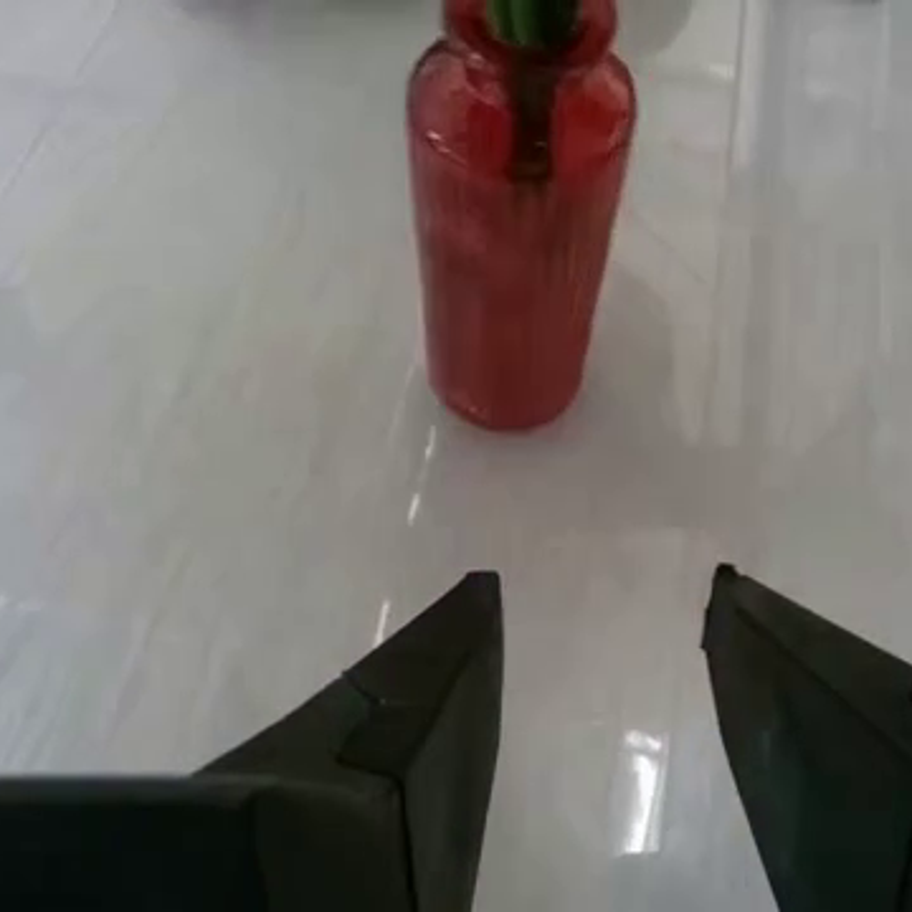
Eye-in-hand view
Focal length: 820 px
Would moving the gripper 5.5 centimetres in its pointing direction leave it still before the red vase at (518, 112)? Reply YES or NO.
YES
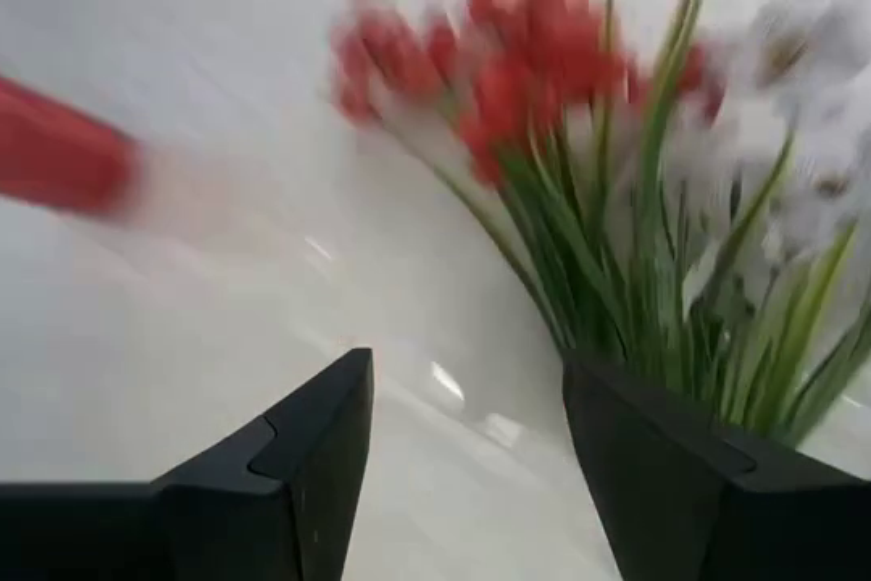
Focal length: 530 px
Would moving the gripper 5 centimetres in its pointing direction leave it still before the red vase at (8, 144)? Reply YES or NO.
YES
